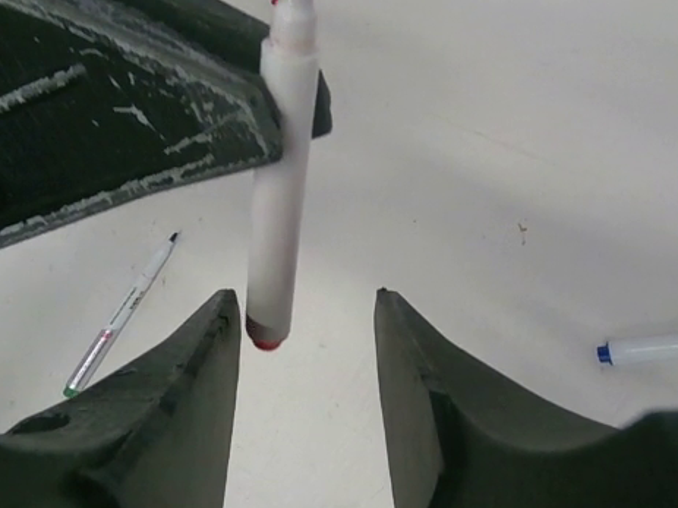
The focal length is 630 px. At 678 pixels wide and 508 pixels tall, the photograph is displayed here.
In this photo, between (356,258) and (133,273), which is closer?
(356,258)

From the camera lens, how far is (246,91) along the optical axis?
0.098 m

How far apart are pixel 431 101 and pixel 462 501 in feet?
1.035

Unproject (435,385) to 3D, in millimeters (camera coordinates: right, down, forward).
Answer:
(13, 18, 90)

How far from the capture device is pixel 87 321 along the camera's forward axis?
447mm

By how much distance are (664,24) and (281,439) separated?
285 mm

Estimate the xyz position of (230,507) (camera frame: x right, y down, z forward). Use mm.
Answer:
(-59, 137, 346)

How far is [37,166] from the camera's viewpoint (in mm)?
118

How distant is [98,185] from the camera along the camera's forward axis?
11.6 centimetres

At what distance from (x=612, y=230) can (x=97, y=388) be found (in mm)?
257

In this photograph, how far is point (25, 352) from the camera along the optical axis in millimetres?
472

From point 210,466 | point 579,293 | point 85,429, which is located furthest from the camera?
point 579,293

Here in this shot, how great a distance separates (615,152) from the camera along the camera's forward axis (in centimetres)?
29.9

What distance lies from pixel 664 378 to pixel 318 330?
0.169 meters

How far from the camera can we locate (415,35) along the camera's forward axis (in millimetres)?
376

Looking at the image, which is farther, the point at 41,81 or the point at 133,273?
the point at 133,273

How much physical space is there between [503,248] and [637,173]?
0.069 metres

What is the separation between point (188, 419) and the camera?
85 millimetres

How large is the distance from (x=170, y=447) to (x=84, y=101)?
0.064 m

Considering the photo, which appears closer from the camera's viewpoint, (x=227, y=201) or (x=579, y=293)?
(x=579, y=293)

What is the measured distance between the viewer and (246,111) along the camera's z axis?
9.8 centimetres

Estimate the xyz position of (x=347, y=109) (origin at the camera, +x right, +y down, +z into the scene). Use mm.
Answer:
(5, -89, 385)

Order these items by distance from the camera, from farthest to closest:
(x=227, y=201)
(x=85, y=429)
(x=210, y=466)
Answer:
(x=227, y=201) → (x=210, y=466) → (x=85, y=429)
